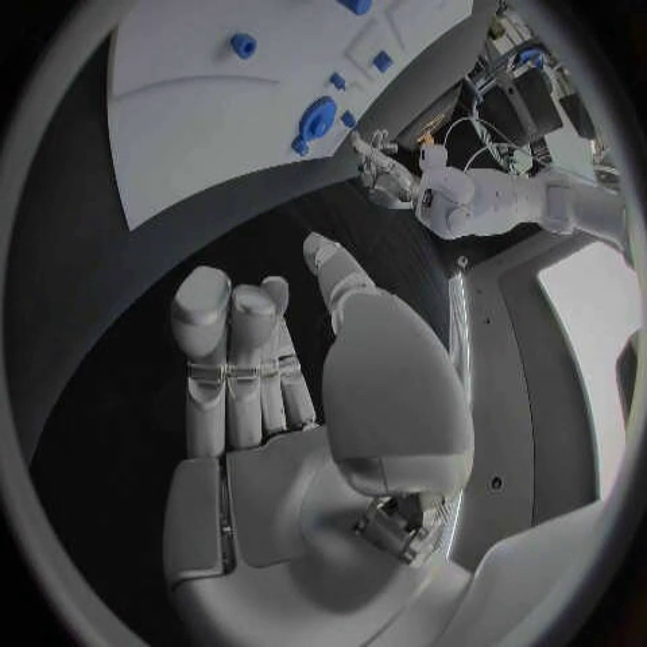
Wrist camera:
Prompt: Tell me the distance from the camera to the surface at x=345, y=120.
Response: 22.9 cm

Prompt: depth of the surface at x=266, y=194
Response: 30.0 cm

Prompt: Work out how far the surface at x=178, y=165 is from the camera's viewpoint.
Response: 10.9 cm

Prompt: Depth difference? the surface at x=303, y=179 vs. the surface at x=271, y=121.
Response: 21.8 cm

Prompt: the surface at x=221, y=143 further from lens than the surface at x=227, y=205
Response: no

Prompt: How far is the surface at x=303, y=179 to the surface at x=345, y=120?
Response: 16.3 cm

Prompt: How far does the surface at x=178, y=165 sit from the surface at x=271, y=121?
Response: 10.9 cm

